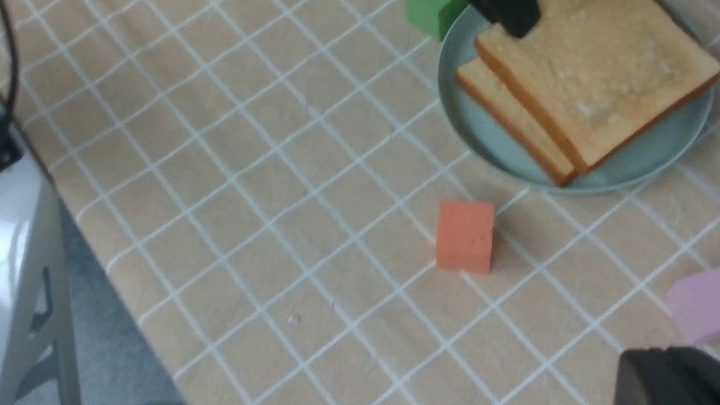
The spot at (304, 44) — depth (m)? 0.541
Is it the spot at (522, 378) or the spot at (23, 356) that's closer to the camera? spot at (522, 378)
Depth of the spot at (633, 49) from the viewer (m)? 0.444
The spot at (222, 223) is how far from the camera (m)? 0.482
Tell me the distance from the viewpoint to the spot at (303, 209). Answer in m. 0.477
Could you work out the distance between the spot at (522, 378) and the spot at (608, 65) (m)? 0.211
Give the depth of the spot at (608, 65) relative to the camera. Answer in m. 0.443
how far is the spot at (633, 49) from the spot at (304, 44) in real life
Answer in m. 0.244
